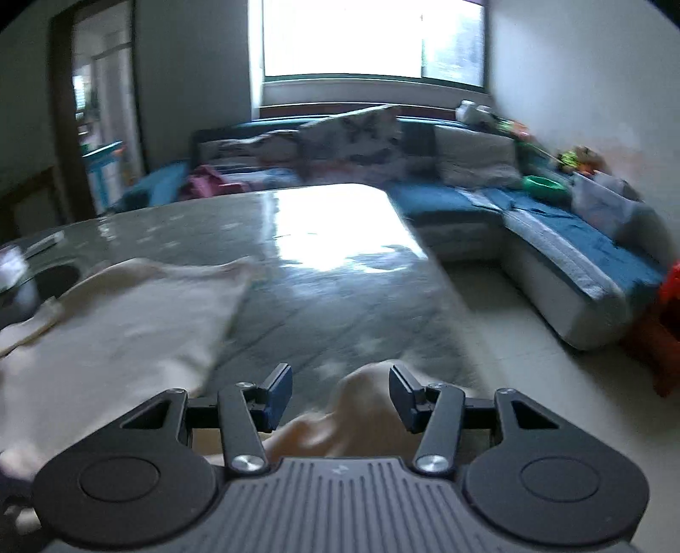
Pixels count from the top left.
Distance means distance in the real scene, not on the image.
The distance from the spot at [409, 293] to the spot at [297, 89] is 2.54m.
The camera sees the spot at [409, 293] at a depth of 0.33m.
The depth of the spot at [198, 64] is 1.45m.
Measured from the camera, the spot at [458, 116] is 1.93m away.
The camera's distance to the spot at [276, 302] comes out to 0.31m.
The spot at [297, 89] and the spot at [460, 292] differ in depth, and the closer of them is the spot at [460, 292].
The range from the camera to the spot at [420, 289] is 0.33m.
